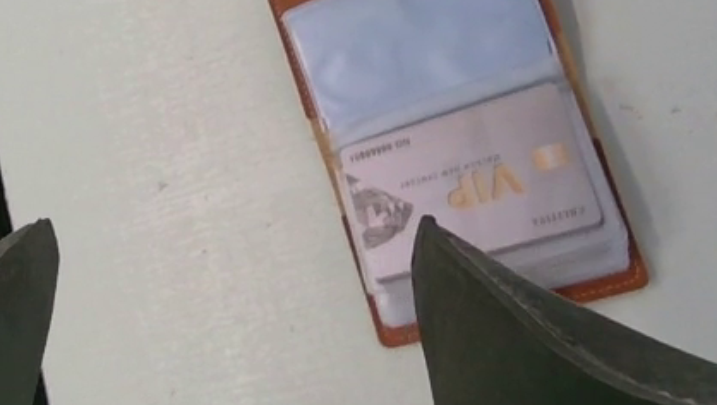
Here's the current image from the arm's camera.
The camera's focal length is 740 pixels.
From the viewpoint of this photo, the point at (632, 342) is 9.7 centimeters away.
The distance of the point at (500, 371) from the point at (331, 129) is about 20.9 centimeters.
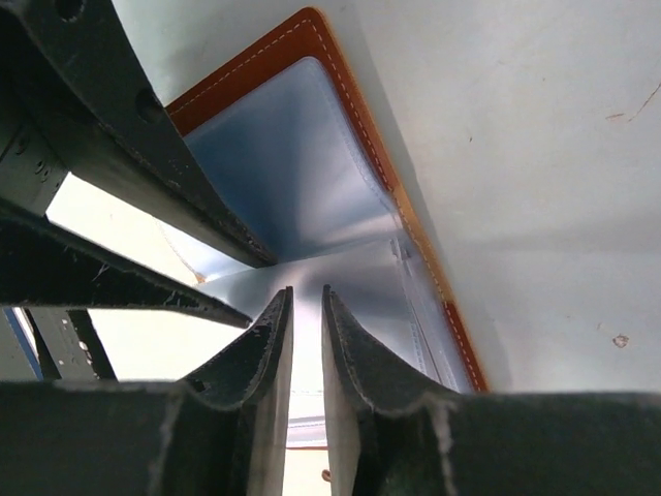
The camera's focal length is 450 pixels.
From the viewpoint of this photo, the point at (303, 37) is 13.5 centimeters away.
The distance of the point at (208, 40) from the point at (319, 459) is about 18.6 centimeters.
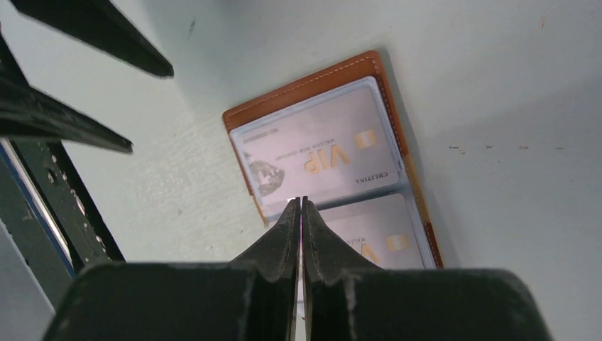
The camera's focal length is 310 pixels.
From the viewpoint of this photo, the point at (86, 176) is 26.2 centimeters away.
The distance of the point at (489, 106) from the point at (468, 186) is about 4.3 centimeters.
